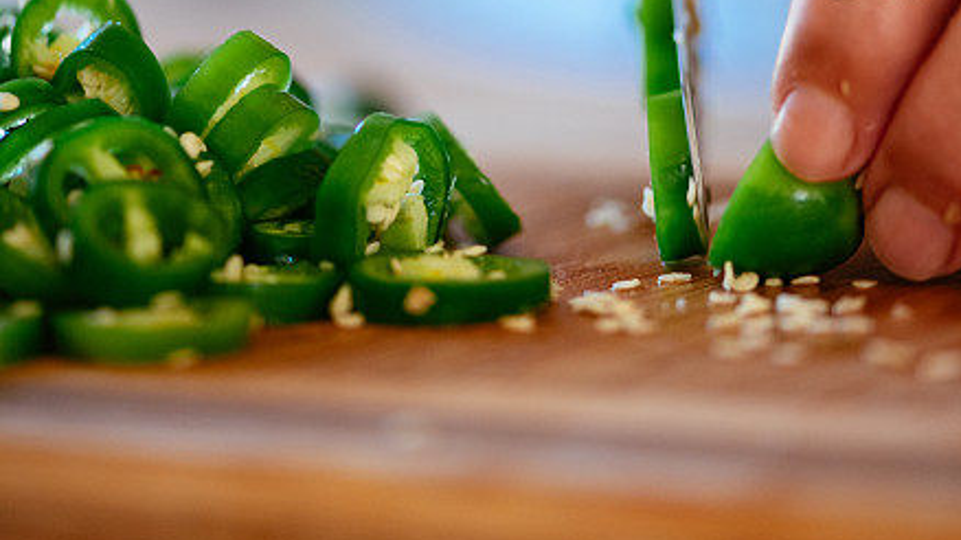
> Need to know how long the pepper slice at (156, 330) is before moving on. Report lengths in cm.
2.8
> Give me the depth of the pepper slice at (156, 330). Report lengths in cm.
42.3
